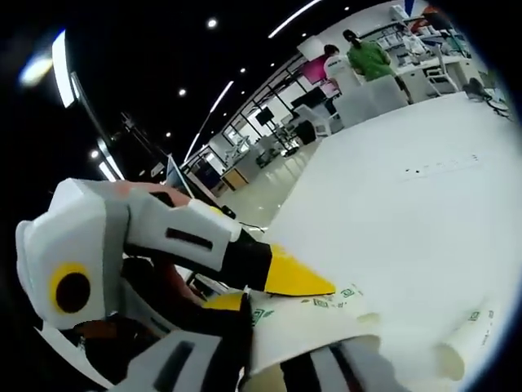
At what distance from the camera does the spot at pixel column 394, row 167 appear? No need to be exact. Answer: 364 mm
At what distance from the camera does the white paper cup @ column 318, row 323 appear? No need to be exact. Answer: 63 mm
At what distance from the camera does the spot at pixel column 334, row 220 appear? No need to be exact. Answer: 411 mm
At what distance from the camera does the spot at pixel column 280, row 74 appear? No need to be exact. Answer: 4053 mm
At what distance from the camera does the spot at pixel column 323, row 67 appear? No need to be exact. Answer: 1799 mm
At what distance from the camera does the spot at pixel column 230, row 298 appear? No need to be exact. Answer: 96 mm
